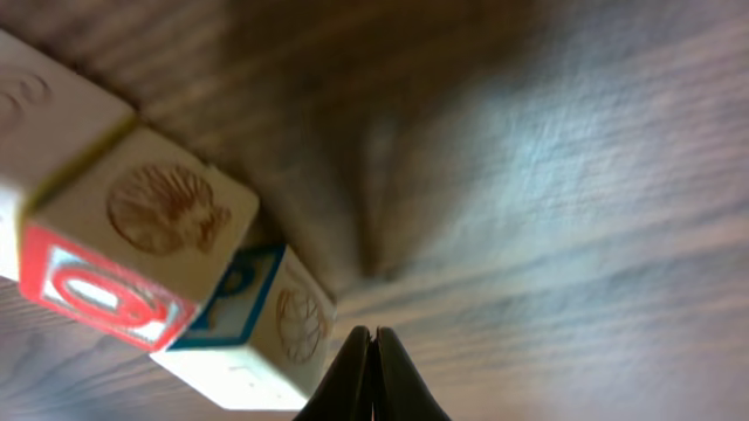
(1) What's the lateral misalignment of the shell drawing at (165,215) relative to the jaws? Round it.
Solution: 4 cm left.
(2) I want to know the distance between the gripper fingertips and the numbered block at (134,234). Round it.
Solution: 6 cm.
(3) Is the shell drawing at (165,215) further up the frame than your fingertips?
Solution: Yes.
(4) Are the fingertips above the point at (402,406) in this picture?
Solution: Yes.
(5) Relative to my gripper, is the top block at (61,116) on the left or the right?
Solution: Left.
